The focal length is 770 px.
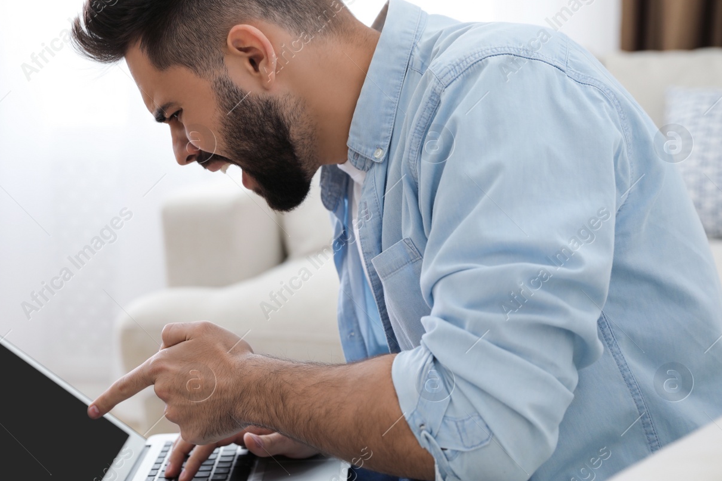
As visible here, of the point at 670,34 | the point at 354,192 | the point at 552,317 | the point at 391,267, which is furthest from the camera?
the point at 670,34

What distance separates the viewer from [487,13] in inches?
84.6

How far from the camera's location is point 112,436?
0.87m

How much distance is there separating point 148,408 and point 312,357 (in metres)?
0.37

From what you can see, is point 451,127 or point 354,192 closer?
point 451,127

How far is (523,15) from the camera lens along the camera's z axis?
7.05ft

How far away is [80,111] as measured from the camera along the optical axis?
7.31 feet

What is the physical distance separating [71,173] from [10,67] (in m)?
0.34

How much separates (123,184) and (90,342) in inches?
20.9

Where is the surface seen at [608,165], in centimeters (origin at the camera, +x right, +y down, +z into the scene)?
(19, -6, 62)

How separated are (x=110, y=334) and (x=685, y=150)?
5.45 ft

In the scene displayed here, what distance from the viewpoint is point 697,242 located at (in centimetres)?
71

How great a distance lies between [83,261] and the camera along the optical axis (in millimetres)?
2274

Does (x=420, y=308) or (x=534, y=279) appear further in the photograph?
(x=420, y=308)

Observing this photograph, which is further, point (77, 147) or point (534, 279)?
point (77, 147)

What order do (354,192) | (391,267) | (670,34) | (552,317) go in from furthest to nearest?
(670,34), (354,192), (391,267), (552,317)

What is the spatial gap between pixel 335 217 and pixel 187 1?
327mm

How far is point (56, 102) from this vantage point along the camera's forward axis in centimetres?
222

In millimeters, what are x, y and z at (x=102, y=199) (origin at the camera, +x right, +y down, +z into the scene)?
(-774, -123, 2271)

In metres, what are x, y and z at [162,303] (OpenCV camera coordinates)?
(-0.41, 0.13, 1.57)

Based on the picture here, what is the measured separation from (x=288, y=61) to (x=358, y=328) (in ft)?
1.21

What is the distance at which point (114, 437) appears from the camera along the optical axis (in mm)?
877

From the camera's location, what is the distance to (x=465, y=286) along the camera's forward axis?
22.8 inches
